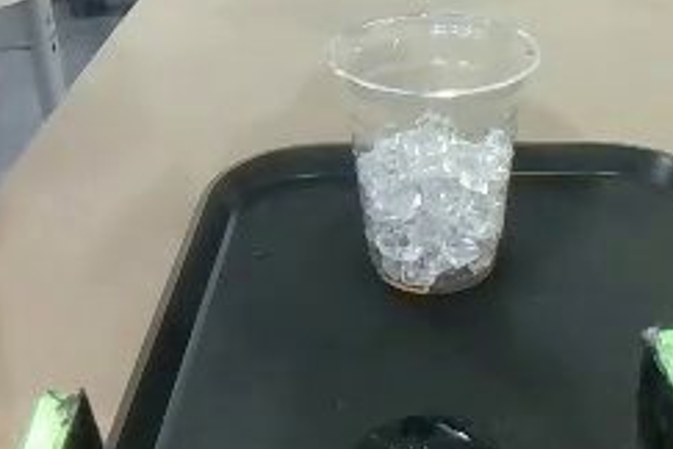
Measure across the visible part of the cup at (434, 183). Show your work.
Actual size ≈ 12.5 cm
Edge pixels: (434, 15), (434, 292)
Size in pixels = 292 − 15 = 277 px
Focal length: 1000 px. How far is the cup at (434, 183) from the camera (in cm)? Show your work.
Depth = focal length × actual size / size in pixels = 1000 × 12.5 / 277 = 45.1 cm
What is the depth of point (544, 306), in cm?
43.0
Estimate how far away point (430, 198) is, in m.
0.414
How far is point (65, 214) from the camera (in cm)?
52.4
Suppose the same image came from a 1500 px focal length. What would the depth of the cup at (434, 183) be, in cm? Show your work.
Depth = focal length × actual size / size in pixels = 1500 × 12.5 / 277 = 67.7 cm
